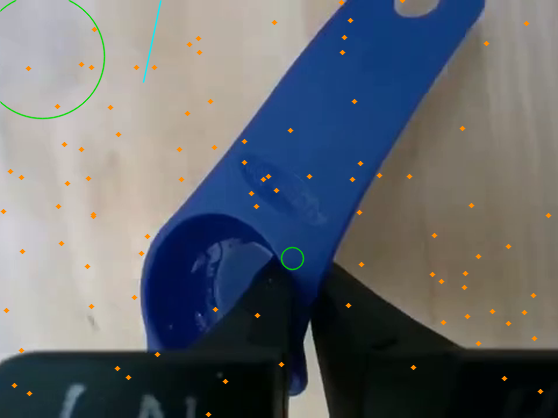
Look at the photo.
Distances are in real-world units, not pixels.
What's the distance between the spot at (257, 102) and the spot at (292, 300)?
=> 8 centimetres.
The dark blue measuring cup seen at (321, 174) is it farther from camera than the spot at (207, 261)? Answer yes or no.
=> No.
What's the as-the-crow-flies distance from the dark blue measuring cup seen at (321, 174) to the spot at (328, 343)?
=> 4 centimetres.
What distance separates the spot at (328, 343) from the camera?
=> 8 centimetres.
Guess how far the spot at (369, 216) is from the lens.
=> 12 centimetres.
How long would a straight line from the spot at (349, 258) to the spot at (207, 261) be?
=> 5 centimetres.
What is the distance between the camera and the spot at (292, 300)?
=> 9 centimetres.
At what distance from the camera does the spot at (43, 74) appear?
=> 18 centimetres.
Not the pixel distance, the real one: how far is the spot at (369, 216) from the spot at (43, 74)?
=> 18 centimetres.
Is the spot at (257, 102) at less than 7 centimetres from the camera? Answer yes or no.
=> No.
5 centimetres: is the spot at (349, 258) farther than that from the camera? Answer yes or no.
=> Yes.
